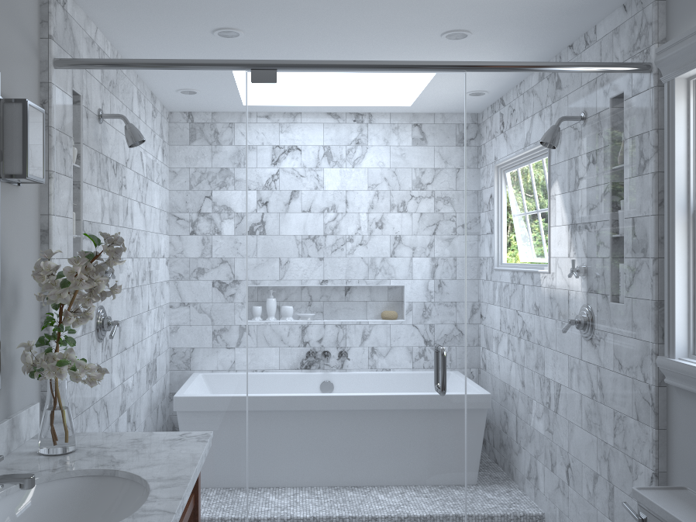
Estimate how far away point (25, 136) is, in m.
2.196
